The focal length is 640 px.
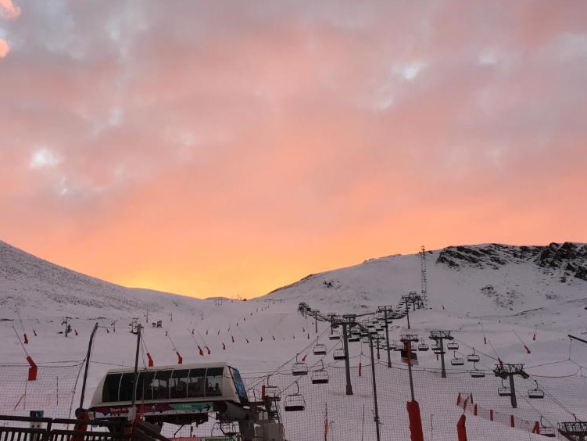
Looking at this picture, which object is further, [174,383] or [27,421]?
[174,383]

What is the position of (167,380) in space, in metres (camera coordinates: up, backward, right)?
(-9.37, -37.30, -7.36)

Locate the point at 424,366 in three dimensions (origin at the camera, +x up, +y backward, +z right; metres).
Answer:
(-14.42, -63.34, 12.94)

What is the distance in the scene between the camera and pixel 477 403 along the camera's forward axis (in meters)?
49.2

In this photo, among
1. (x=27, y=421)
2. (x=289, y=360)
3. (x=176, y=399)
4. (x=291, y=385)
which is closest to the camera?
(x=27, y=421)

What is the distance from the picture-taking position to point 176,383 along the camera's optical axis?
122ft

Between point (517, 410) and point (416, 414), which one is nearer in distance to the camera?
point (416, 414)

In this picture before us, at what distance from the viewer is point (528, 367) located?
64.4 metres

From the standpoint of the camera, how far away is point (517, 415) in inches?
1817

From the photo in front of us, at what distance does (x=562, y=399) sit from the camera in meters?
51.4

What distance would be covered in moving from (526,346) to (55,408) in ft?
175

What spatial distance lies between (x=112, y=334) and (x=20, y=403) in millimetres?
41493

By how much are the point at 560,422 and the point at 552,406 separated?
5054 mm

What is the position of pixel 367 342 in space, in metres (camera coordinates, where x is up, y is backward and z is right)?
(-14.21, -74.14, 8.58)

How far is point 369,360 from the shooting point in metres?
63.7

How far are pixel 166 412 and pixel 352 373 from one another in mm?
21818

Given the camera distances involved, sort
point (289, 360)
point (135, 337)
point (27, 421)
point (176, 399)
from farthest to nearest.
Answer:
point (135, 337) → point (289, 360) → point (176, 399) → point (27, 421)

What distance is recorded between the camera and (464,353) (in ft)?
235

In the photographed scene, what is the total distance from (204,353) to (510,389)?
30366 mm

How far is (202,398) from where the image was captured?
36168mm

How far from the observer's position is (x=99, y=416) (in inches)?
1464

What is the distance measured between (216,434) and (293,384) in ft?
32.5

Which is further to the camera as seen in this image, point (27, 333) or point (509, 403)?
point (27, 333)
